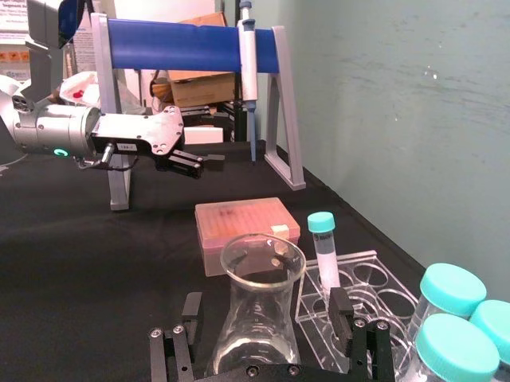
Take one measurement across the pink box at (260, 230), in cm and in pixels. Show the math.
True size ≈ 11.8 cm
Endpoints: (200, 241), (297, 224)
Apparent size = √((297 - 200)² + (241 - 224)²) = 98 px
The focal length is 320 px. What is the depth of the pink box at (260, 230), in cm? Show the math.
Depth = focal length · true size / apparent size = 320 · 11.8 / 98 = 38.5 cm
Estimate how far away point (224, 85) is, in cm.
178.9
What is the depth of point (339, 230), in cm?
46.8
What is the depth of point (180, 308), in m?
0.324
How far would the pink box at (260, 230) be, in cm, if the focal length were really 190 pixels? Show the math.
Depth = focal length · true size / apparent size = 190 · 11.8 / 98 = 22.9 cm
